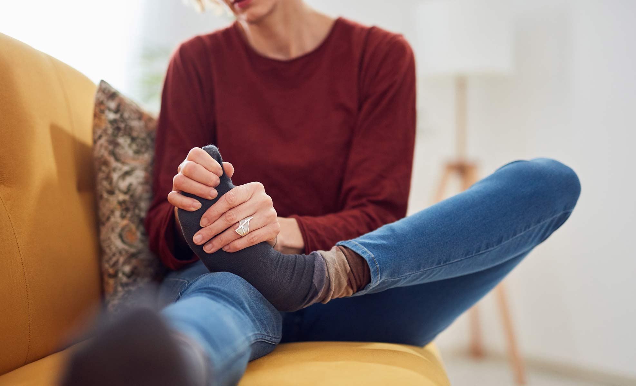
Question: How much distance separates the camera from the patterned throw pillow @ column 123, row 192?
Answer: About 119 centimetres.

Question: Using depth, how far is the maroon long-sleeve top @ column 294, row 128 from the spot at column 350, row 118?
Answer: They're about 11 centimetres apart.

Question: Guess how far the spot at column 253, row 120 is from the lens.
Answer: It's 133 centimetres away.

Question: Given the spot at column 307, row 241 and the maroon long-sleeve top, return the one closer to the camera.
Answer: The spot at column 307, row 241, it seems.

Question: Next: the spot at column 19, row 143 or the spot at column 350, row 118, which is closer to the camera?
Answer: Looks like the spot at column 19, row 143.

